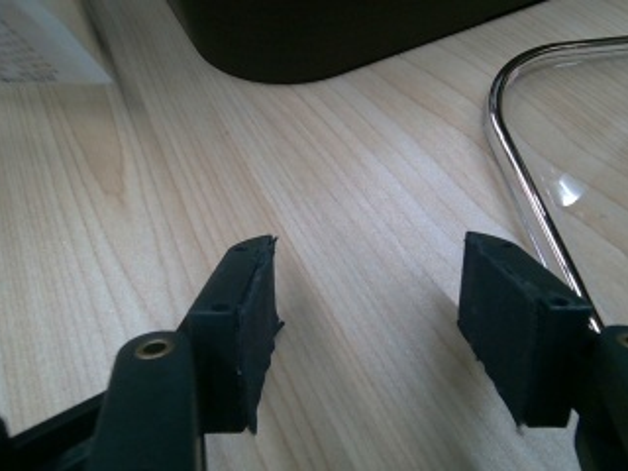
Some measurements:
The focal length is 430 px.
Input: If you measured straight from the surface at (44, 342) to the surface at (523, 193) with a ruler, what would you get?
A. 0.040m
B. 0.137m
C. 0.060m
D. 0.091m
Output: B. 0.137m
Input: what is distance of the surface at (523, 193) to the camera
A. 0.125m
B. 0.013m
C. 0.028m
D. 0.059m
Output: A. 0.125m
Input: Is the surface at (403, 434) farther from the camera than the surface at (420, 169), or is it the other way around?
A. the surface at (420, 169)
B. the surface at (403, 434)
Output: A. the surface at (420, 169)
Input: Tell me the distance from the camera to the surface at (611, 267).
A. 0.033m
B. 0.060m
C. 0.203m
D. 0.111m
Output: D. 0.111m
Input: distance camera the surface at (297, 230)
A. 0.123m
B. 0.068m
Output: A. 0.123m
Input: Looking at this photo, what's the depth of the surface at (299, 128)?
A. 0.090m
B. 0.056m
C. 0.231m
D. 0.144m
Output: D. 0.144m
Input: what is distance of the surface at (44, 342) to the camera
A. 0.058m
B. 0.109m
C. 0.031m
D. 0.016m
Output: B. 0.109m
